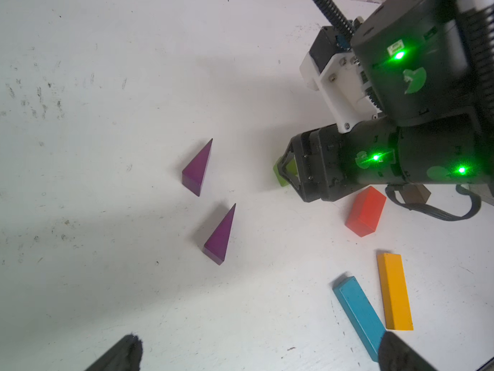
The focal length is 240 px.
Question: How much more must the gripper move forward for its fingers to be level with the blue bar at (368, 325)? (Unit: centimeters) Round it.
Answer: It's 14 centimeters.

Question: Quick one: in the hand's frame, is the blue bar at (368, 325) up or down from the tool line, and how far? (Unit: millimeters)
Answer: You'd move 157 millimeters down.

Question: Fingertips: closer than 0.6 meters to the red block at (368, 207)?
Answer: Yes

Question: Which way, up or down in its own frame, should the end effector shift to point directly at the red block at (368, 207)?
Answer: Shift down.

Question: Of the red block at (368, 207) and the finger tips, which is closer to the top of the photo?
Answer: The red block at (368, 207) is nearer the top of the photo than the finger tips.

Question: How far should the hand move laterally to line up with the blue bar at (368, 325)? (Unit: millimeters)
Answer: 129 millimeters right or so.

